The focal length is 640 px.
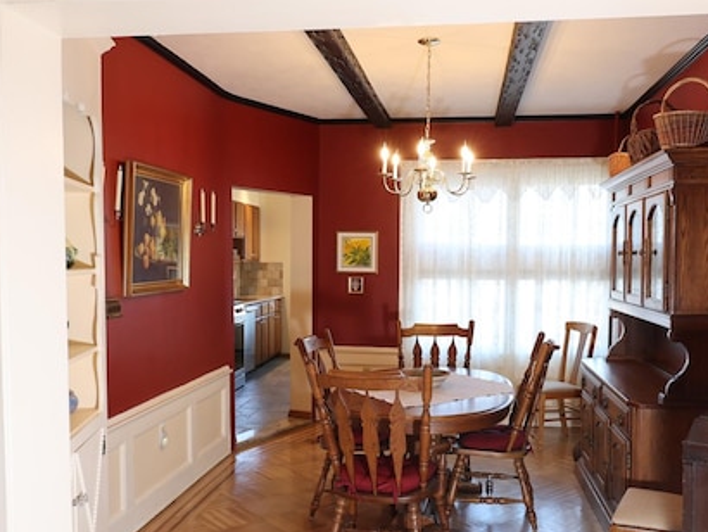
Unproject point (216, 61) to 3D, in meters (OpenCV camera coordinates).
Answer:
(-0.86, -1.29, 4.24)

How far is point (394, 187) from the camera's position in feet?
19.2

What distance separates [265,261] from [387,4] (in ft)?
28.5

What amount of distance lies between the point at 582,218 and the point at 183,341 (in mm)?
3481

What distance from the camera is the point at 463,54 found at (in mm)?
4090

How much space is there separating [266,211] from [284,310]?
1.51m

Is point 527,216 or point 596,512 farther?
point 527,216

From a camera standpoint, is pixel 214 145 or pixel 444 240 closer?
pixel 214 145

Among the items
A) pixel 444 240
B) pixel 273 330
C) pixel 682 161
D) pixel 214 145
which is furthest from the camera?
pixel 273 330

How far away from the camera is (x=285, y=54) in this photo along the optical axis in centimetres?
409

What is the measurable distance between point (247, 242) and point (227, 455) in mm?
4569

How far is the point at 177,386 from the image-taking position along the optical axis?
4051mm

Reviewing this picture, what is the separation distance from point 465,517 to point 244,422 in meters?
2.85

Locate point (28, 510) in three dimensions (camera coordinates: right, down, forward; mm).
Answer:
(-686, 518, 1359)

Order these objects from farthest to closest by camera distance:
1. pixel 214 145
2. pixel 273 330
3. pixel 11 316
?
pixel 273 330
pixel 214 145
pixel 11 316

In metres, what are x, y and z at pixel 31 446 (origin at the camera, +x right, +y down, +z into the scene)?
(-0.68, 0.38, 1.37)

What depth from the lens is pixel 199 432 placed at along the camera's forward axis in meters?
4.33

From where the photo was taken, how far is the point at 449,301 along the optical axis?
228 inches

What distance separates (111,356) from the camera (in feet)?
10.8

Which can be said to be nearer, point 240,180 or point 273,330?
point 240,180

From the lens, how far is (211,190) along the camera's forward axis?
15.5ft

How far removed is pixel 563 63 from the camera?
13.7ft

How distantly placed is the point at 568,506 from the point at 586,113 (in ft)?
10.9
